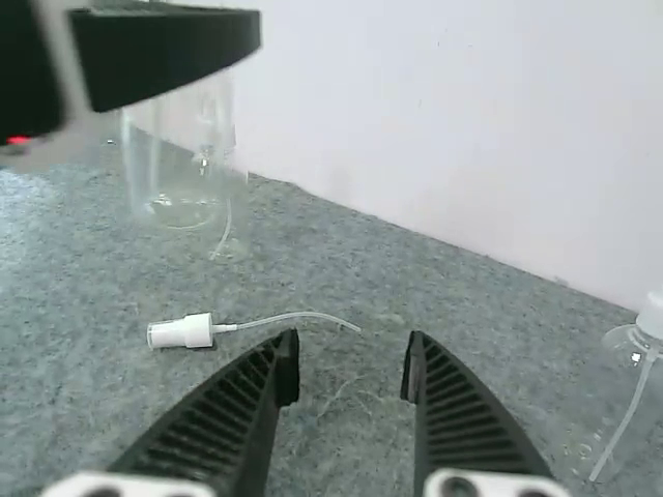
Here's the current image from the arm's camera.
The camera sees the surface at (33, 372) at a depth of 11 in.
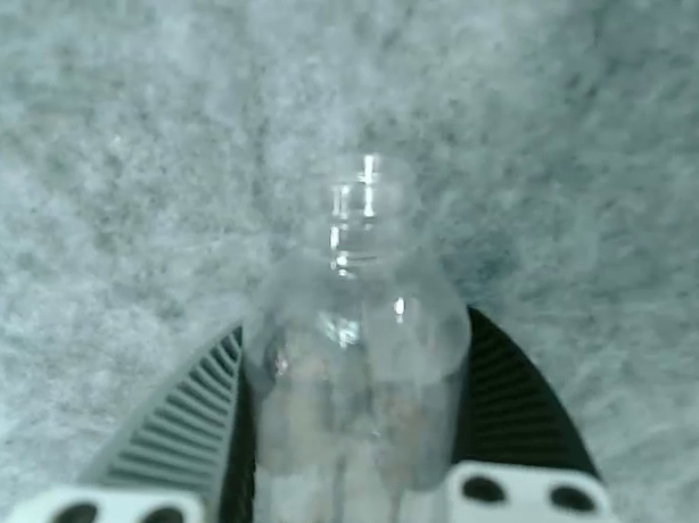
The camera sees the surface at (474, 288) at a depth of 5 in.
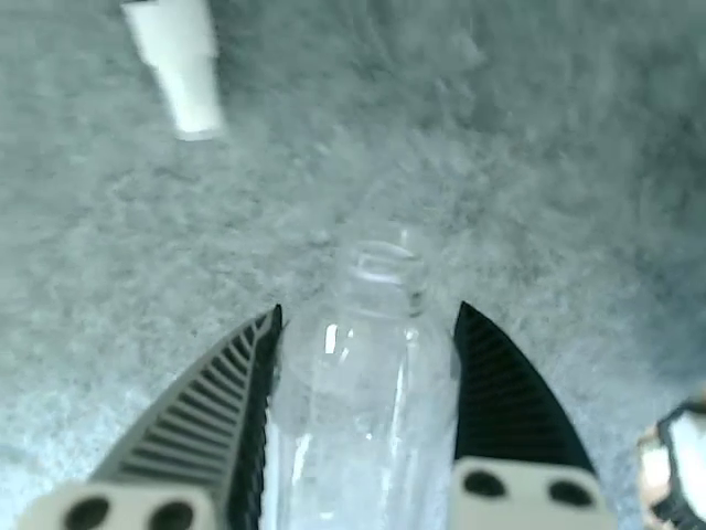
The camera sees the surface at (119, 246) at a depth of 8 in.
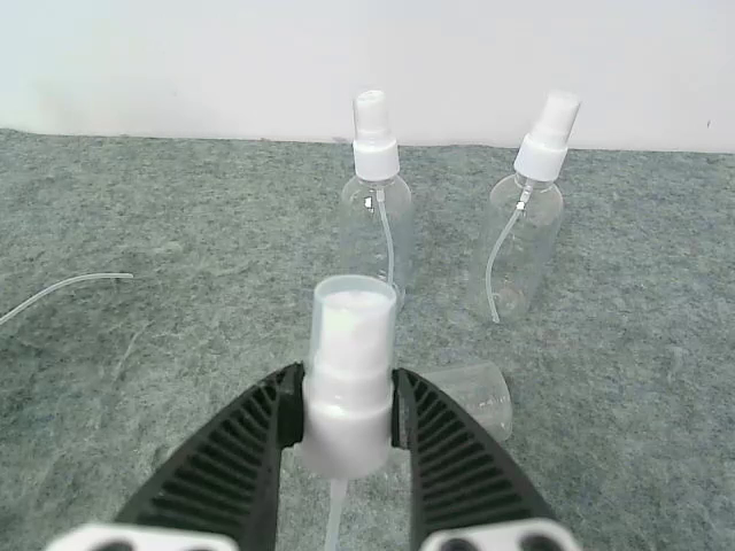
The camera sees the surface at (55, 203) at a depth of 15 in.
